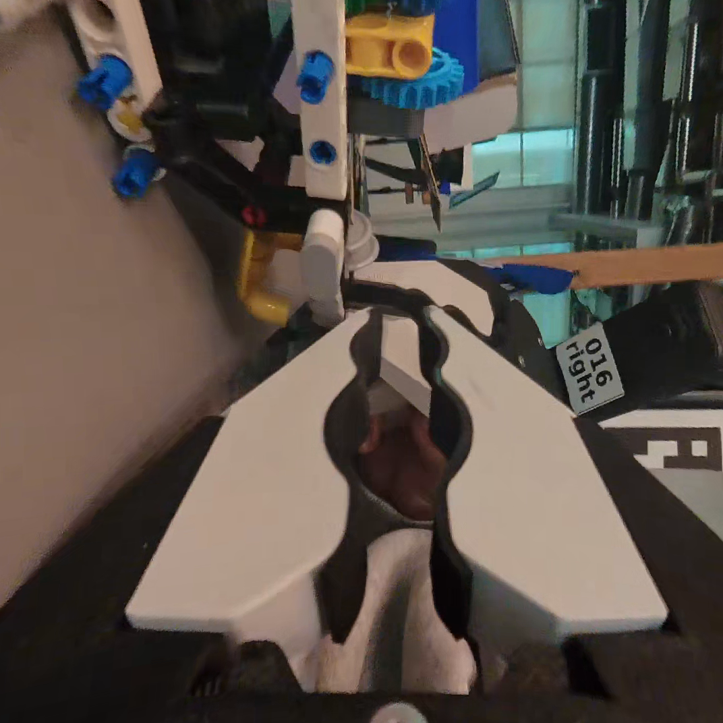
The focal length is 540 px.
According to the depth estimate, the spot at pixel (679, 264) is 273.1 centimeters from the camera.
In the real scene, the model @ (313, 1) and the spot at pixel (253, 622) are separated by 9.6 centimeters, point to point.
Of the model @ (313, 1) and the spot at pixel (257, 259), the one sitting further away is the spot at pixel (257, 259).
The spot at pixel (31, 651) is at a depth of 6.4 centimeters.
